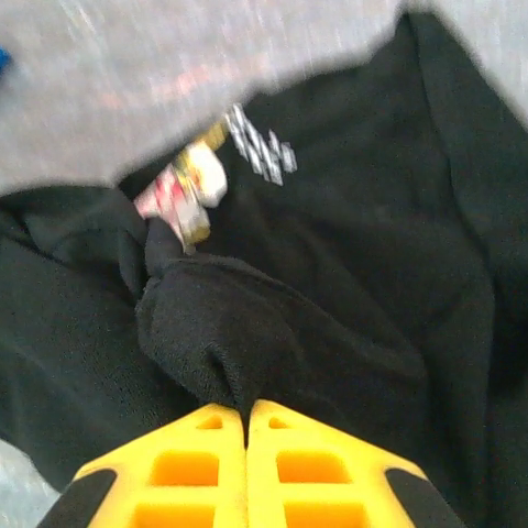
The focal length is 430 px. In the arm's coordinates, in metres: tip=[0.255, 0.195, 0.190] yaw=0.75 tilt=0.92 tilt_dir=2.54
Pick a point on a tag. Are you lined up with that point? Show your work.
Tag: at (184, 193)
Going straight down, the gripper lands at: (327, 444)
Error right in the image ≈ -0.086 m
Error up in the image ≈ 0.162 m
Image right, in the arm's axes = (cos(yaw), sin(yaw)) = (cos(0.75), sin(0.75)) = (0.732, 0.682)
Image up, in the arm's axes = (-sin(yaw), cos(yaw)) = (-0.682, 0.732)
Move = error right · image right + error up · image up = -0.086 · (0.732, 0.682) + 0.162 · (-0.682, 0.732) = (-0.173, 0.060) m
Goal = tip + move = (0.255, 0.195) + (-0.173, 0.060) = (0.082, 0.255) m
Length of the move = √((-0.173)² + 0.060²) = 0.183 m
Lined up (within 0.02 m)? 0.183 ≥ 0.02, so no
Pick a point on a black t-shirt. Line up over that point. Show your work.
Black t-shirt: at (332, 253)
Going straight down, the gripper lands at: (327, 444)
Error right in the image ≈ 0.012 m
Error up in the image ≈ 0.107 m
Image right, in the arm's axes = (cos(yaw), sin(yaw)) = (cos(0.75), sin(0.75)) = (0.732, 0.682)
Image up, in the arm's axes = (-sin(yaw), cos(yaw)) = (-0.682, 0.732)
Move = error right · image right + error up · image up = 0.012 · (0.732, 0.682) + 0.107 · (-0.682, 0.732) = (-0.064, 0.087) m
Goal = tip + move = (0.255, 0.195) + (-0.064, 0.087) = (0.191, 0.282) m
Length of the move = √((-0.064)² + 0.087²) = 0.108 m
Lined up before moving (within 0.02 m)? 0.108 ≥ 0.02, so no
